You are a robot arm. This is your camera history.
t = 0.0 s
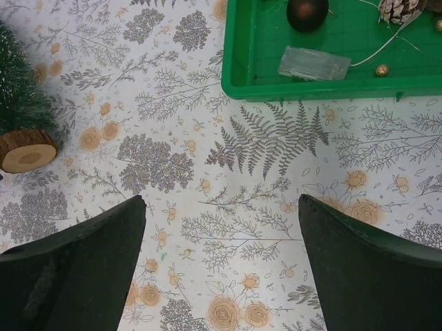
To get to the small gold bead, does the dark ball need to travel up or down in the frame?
down

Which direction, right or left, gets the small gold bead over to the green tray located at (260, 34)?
left

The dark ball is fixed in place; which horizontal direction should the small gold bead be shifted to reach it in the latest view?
left

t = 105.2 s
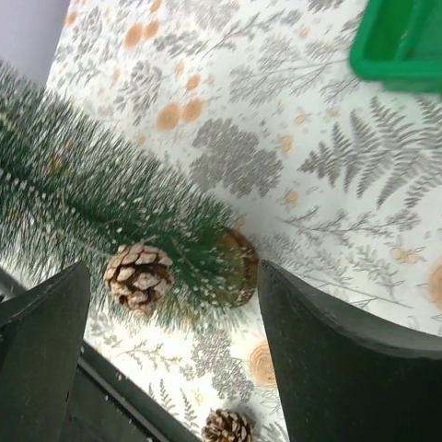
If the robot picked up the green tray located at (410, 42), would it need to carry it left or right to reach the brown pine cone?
left

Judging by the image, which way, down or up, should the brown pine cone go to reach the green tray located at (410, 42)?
up

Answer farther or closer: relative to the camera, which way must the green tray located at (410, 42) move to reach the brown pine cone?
closer

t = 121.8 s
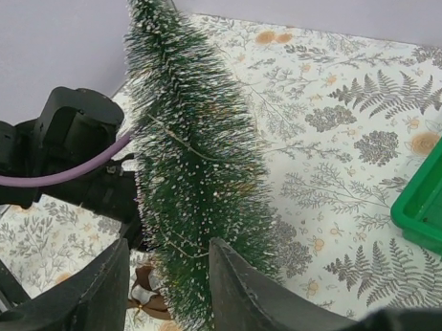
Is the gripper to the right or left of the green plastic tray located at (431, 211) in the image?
left

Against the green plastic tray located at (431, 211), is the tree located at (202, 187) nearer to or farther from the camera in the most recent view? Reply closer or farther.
closer

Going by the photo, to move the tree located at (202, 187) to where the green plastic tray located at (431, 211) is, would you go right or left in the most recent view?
right

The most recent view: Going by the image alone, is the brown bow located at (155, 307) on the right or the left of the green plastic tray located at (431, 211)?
left

